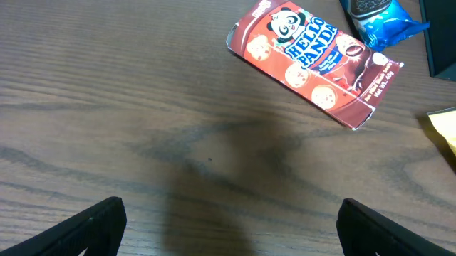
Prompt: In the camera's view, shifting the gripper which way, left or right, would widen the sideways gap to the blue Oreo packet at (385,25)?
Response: left

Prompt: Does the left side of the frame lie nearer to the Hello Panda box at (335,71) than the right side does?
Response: no

